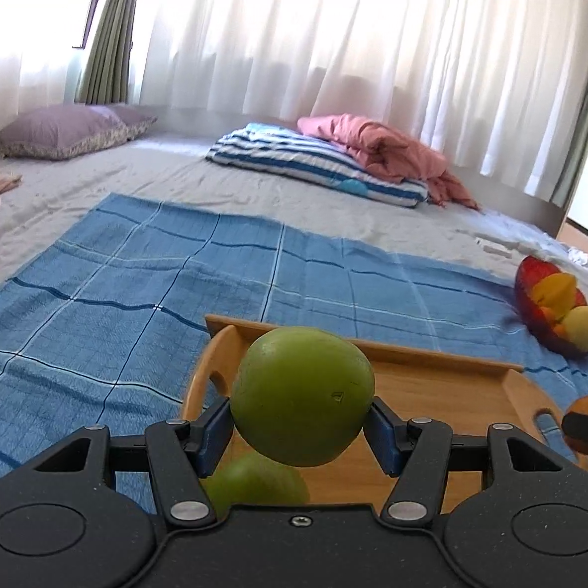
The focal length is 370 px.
The wooden tray @ (472, 394) is the target. Which way does the green fruit @ (303, 387) have to move in the image to reach it, right or left?
=> right
When the green fruit @ (303, 387) is moved over to the wooden tray @ (472, 394), does it end up farther from the camera or closer to it?
=> farther
Is the green fruit @ (303, 387) narrower than 30mm or not?
=> no
